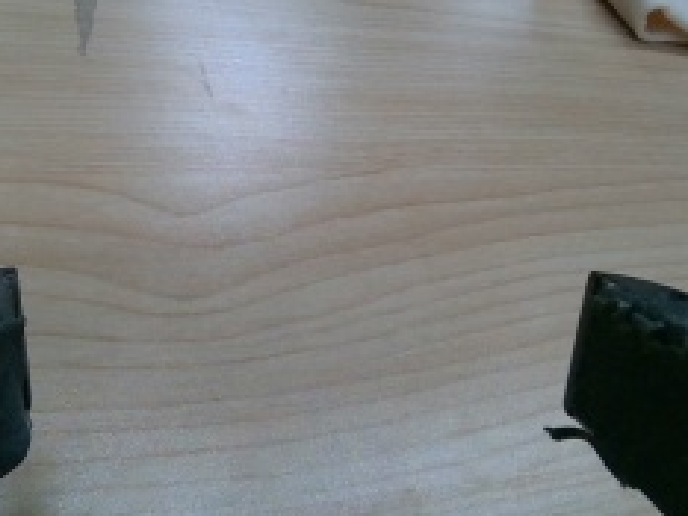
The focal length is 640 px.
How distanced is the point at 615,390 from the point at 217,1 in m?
0.177

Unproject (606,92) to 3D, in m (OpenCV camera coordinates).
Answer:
(0.088, -0.056, 0.241)

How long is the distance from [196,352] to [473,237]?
0.264 ft

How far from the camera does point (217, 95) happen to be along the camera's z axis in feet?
0.586

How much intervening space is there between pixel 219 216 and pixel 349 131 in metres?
0.054

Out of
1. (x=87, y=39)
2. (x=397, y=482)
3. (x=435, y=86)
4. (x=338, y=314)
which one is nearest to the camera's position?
(x=397, y=482)

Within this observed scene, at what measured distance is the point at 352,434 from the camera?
121 mm

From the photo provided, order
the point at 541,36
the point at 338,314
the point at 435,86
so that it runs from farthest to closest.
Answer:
the point at 541,36
the point at 435,86
the point at 338,314

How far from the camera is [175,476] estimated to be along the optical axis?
4.15 inches

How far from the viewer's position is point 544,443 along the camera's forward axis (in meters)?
0.134

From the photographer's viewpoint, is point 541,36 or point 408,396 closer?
point 408,396

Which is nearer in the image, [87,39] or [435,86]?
[87,39]

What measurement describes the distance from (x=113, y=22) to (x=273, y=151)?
69 mm

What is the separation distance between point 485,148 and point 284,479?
12.2 centimetres

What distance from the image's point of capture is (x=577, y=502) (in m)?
0.127

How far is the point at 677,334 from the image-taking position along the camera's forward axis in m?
0.081

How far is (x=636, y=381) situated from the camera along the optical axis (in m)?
0.086

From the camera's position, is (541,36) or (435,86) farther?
(541,36)

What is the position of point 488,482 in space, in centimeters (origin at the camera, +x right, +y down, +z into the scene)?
(2.6, 4.2, 12.4)

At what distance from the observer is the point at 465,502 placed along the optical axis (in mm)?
120

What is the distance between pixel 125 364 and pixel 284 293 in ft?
0.127

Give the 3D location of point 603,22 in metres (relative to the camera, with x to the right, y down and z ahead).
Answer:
(0.102, -0.094, 0.283)

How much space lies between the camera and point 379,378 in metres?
0.132
